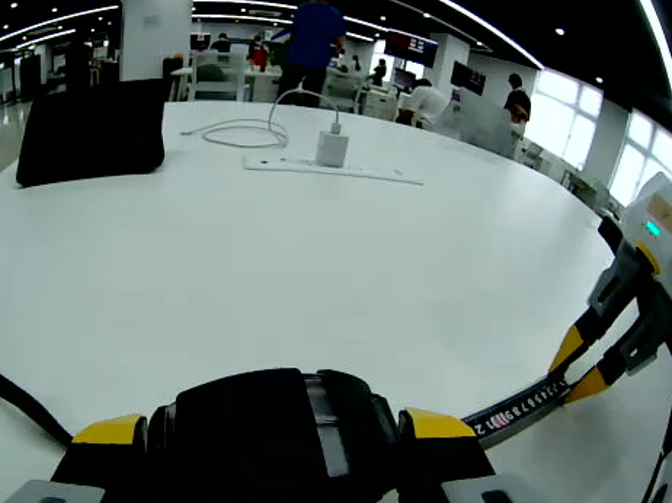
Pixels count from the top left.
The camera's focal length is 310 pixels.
the spot at pixel <90, 361> or the spot at pixel <490, 301> nearer to camera the spot at pixel <90, 361>
How far is the spot at pixel <144, 204> from me, looking through this camera in mm? approximately 278 mm
Tell me the distance from the viewpoint to the spot at pixel <396, 317>. (Unit: mm) approximately 228 mm
Estimate the distance that separates the spot at pixel <438, 74> and the spot at pixel <490, 301>. (Unit: mm) approximately 6448 mm
Find the depth of the spot at pixel <188, 199>. (Unit: mm) approximately 303 mm
Let me know the depth of the spot at pixel <438, 74>. (Unit: mm) approximately 5254 mm
Find the depth of the spot at pixel <48, 336>. (Unit: mm) approximately 129 mm
